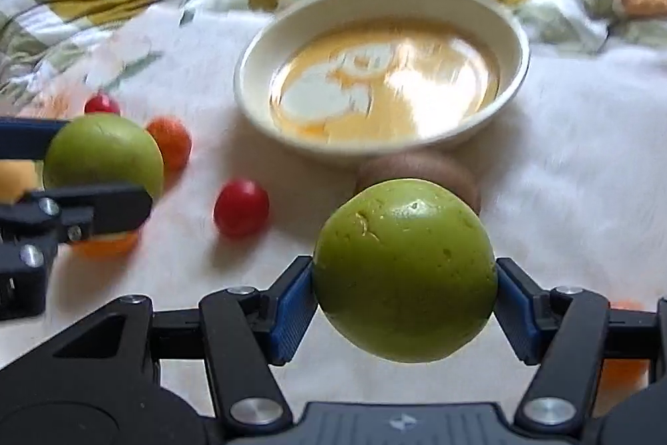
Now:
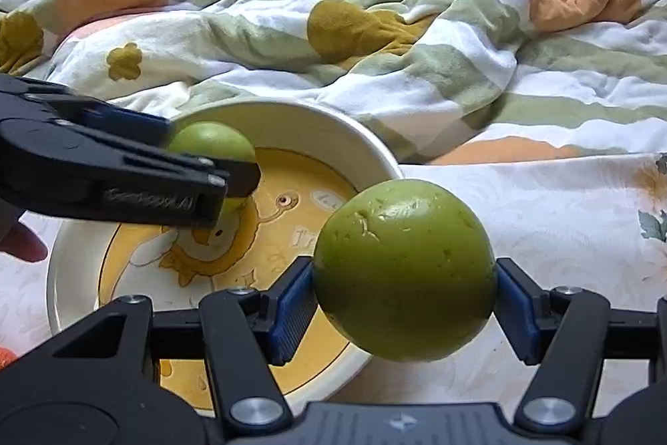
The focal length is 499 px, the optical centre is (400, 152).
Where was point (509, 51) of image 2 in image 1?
[602, 23]
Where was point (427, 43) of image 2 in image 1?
[534, 2]
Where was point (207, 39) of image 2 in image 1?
out of view
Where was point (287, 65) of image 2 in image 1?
hidden
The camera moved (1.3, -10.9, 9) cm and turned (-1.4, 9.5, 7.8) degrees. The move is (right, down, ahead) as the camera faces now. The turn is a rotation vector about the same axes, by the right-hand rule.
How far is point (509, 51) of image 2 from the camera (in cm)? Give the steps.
Same point in image 1: (602, 23)
Lens distortion: too large to triangulate
Depth by eye ≈ 62.1 cm
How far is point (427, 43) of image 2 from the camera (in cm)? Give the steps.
Same point in image 1: (534, 2)
Lens distortion: too large to triangulate
Depth by eye ≈ 56.0 cm
